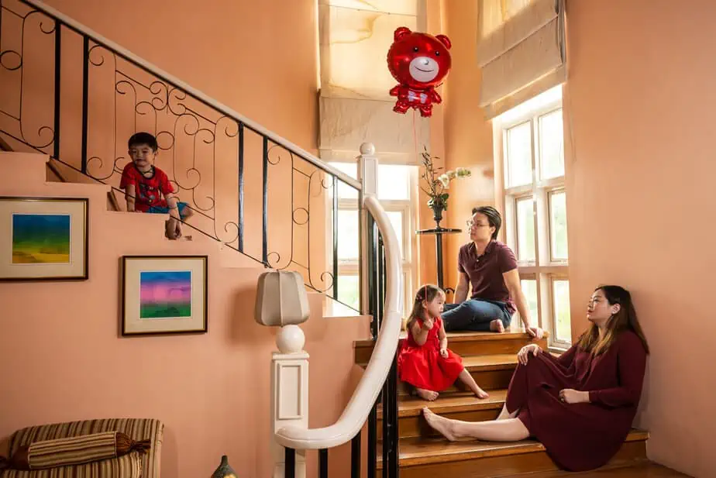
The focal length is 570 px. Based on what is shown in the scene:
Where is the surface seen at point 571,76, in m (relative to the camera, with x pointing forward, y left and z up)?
(3.71, -1.40, 1.06)

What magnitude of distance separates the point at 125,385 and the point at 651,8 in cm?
341

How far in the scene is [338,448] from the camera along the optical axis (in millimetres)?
3266

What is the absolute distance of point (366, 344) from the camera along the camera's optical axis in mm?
3242

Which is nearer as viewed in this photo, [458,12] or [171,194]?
[171,194]

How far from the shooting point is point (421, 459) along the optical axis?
2.69 meters

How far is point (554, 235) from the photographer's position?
4.14m

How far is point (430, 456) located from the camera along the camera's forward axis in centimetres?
271

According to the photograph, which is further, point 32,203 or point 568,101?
point 568,101

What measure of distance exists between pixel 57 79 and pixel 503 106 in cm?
310

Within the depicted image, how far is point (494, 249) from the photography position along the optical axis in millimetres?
4027

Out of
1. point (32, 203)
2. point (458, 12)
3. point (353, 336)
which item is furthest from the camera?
point (458, 12)

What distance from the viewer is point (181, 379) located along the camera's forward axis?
2955 millimetres

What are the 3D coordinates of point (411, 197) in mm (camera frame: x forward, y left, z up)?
(5391, -512, 398)

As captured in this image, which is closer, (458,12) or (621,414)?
(621,414)

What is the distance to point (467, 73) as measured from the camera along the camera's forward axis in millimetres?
5094

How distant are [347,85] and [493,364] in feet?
9.26

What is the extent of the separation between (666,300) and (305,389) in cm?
191

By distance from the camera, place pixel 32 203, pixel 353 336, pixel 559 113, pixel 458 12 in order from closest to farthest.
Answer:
pixel 32 203, pixel 353 336, pixel 559 113, pixel 458 12

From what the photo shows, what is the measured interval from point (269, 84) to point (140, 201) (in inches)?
80.1

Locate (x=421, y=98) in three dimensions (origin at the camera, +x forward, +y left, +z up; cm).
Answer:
(329, -37, 82)

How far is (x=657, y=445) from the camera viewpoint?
2.97 meters

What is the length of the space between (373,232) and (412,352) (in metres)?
0.73
